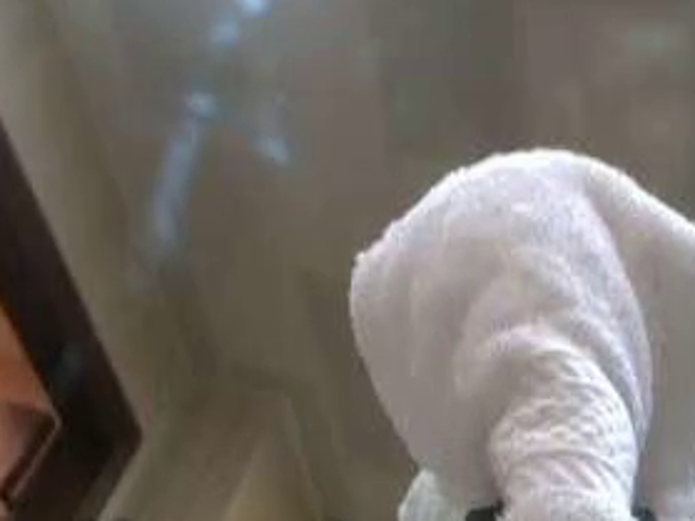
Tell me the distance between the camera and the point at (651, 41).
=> I'd say 1.2 meters.
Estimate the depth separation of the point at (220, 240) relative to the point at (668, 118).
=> About 0.7 meters further away.
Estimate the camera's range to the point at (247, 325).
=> Somewhere near 2.2 meters.
